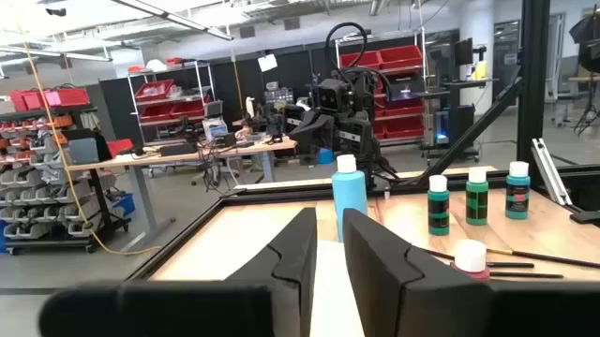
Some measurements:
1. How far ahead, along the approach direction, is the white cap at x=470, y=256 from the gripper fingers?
6.2 inches
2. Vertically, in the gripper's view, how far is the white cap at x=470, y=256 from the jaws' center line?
down 5.0 inches
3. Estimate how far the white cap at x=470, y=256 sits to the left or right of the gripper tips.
right 6.2 inches
